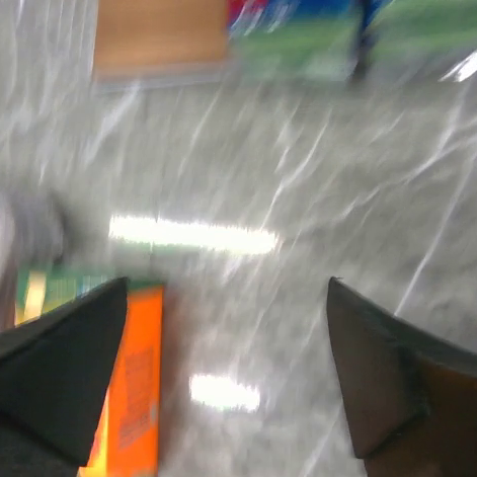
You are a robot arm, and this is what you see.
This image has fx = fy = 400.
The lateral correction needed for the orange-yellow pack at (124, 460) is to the left.
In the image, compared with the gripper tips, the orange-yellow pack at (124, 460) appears lower.
